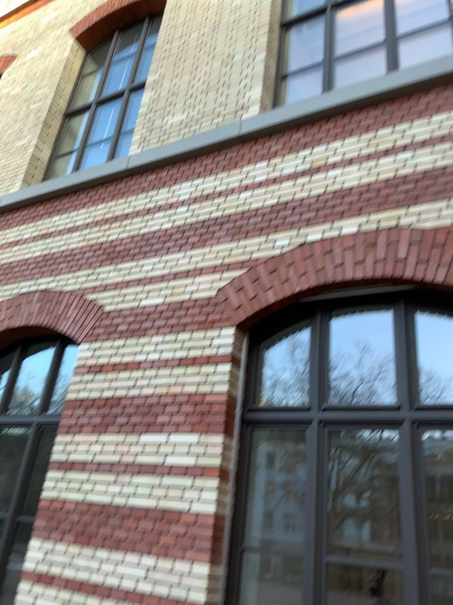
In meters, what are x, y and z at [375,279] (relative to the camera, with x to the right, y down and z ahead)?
(1.02, -0.12, 3.41)

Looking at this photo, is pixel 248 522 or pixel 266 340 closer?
pixel 248 522

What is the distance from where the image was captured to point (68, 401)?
4078mm

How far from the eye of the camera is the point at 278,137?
4.31 metres

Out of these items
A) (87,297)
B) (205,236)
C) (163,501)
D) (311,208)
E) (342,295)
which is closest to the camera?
(163,501)

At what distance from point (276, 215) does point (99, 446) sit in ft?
7.34

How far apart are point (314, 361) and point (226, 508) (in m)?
1.12

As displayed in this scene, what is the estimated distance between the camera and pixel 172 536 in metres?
3.19

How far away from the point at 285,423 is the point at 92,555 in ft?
5.20

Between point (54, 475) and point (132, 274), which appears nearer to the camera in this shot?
point (54, 475)

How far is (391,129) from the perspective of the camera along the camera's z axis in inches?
150

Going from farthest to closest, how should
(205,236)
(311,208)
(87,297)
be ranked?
(87,297)
(205,236)
(311,208)

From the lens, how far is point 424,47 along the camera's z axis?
4320 mm

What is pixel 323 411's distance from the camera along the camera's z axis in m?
3.27

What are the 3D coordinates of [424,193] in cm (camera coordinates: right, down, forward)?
(135, -69, 340)

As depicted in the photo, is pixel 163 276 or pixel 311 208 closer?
pixel 311 208

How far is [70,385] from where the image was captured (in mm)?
4152

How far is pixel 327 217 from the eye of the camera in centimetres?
370

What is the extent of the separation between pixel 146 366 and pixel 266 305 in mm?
1075

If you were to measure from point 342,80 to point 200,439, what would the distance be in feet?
11.2

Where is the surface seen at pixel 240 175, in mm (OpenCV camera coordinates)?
(131, -1056, 4367)

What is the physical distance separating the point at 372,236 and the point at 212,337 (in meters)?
1.36

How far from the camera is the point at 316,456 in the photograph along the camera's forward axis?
10.4 ft
